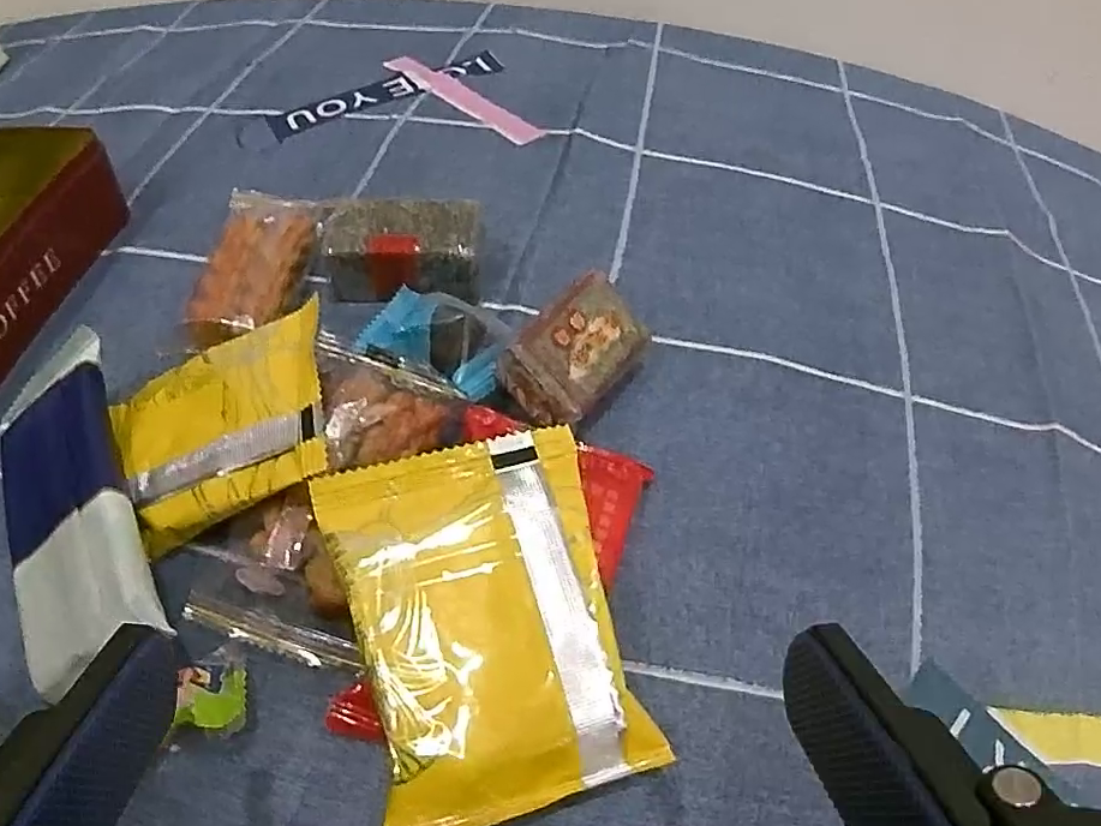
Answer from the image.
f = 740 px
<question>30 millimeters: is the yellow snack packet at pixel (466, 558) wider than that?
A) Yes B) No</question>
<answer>A)</answer>
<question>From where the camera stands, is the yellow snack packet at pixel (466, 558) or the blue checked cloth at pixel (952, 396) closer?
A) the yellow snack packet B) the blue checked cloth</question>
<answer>A)</answer>
